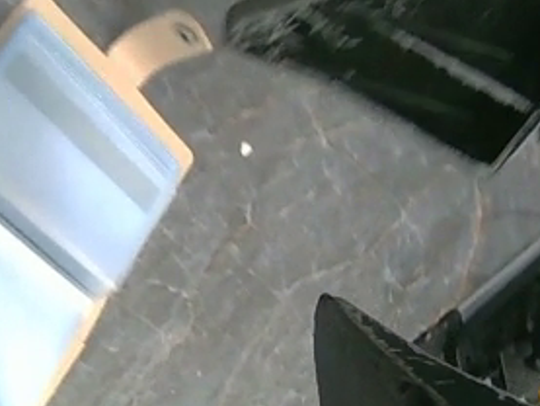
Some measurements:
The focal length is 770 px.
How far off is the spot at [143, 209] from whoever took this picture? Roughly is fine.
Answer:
321 mm.
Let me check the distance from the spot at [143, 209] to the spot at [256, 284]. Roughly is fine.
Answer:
85 mm.
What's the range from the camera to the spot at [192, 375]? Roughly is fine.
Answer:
351 mm.
